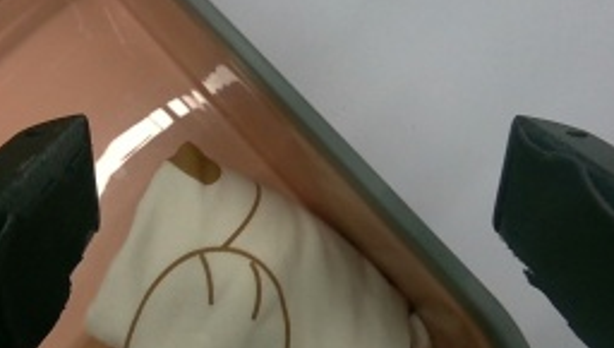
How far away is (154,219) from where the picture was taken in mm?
150

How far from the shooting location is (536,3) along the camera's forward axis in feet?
0.760

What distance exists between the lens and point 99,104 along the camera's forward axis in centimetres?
23.0

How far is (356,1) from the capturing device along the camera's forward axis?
235 mm

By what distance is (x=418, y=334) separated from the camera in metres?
0.172

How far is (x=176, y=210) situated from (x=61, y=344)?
0.344 ft

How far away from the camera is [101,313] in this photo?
5.90 inches

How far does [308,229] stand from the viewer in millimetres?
167

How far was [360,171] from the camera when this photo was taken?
0.216 m

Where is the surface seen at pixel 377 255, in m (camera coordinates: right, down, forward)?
(0.022, 0.026, 0.172)

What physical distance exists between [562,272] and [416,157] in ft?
0.435

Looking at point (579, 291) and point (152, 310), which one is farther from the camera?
point (152, 310)

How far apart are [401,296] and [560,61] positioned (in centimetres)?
12.6

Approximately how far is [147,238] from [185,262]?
1.3cm

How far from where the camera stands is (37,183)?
0.077 meters

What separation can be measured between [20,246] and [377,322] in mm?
116

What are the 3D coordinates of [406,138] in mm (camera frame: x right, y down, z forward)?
(41, -15, 221)

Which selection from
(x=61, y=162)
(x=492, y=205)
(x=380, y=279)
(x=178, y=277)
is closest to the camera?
(x=61, y=162)

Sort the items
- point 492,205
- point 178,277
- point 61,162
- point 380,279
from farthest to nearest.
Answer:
point 492,205, point 380,279, point 178,277, point 61,162

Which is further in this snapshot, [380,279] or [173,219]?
[380,279]

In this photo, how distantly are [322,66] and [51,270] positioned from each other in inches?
6.62

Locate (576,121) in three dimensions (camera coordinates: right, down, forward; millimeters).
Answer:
(109, -22, 220)

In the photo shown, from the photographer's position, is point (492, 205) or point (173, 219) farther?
point (492, 205)
